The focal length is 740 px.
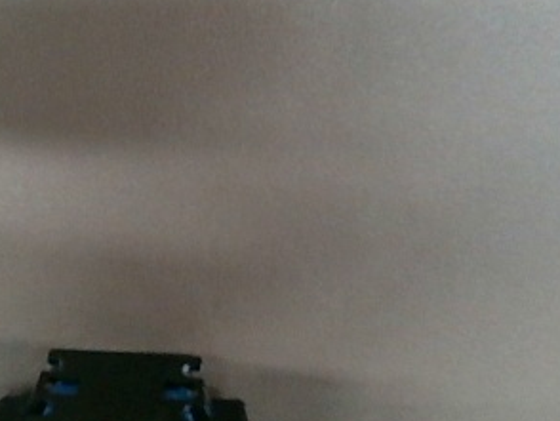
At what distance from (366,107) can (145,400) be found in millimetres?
69

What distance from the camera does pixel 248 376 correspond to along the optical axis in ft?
0.52

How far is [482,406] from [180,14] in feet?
0.34

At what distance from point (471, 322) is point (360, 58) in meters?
0.06

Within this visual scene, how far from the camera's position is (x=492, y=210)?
0.15m

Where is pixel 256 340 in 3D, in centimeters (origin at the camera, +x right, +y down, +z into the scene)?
(-0.5, 2.7, 15.5)

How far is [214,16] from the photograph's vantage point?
0.13m

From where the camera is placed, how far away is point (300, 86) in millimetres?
138

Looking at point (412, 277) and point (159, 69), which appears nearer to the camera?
point (159, 69)

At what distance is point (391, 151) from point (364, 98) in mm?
12

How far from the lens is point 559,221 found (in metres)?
0.15

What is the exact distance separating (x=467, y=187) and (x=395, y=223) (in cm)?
1.5

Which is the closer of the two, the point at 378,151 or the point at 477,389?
the point at 378,151

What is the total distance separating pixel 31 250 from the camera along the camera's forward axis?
14.2cm

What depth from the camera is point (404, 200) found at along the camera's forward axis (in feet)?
0.49

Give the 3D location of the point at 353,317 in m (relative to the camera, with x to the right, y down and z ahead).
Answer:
(0.014, 0.022, 0.156)

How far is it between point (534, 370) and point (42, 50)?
0.395 feet

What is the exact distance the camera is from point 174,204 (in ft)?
0.47

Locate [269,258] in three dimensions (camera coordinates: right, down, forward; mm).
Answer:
(-2, 9, 149)

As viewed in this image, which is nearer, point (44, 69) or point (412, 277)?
point (44, 69)

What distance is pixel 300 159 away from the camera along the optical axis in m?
0.14
